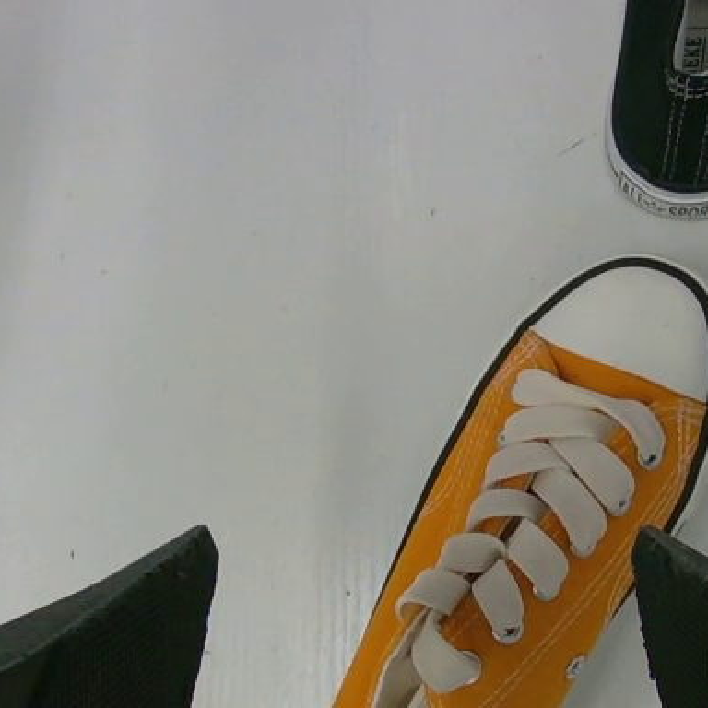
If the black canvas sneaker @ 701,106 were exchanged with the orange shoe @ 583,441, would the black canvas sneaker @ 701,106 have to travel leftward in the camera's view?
yes

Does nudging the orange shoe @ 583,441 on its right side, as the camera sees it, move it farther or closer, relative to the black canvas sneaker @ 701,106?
farther

